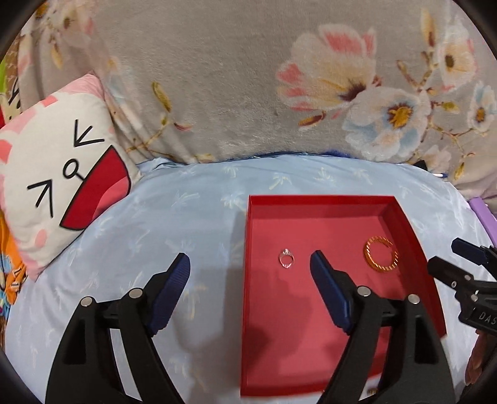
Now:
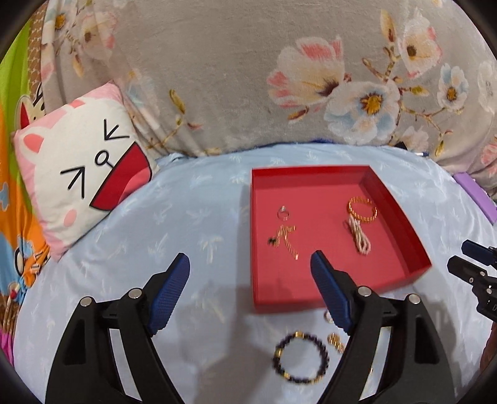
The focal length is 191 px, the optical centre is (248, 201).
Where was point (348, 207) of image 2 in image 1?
[365, 251]
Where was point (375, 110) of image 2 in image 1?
[402, 123]
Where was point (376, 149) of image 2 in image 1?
[397, 168]
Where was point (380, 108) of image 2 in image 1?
[407, 122]
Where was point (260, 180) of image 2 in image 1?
[258, 209]
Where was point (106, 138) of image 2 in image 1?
[75, 144]
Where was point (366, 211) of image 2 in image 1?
[385, 256]
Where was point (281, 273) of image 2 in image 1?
[277, 342]
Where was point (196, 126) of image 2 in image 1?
[184, 127]
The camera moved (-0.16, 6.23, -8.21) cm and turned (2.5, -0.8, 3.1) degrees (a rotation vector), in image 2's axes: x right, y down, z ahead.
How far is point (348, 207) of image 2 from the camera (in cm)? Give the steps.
Same point in image 1: (365, 251)
Lens distortion: too large to triangulate
Depth by eye ≈ 31.4 cm
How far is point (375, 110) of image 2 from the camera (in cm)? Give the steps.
Same point in image 1: (402, 123)
Lens distortion: too large to triangulate
Depth by eye ≈ 36.8 cm
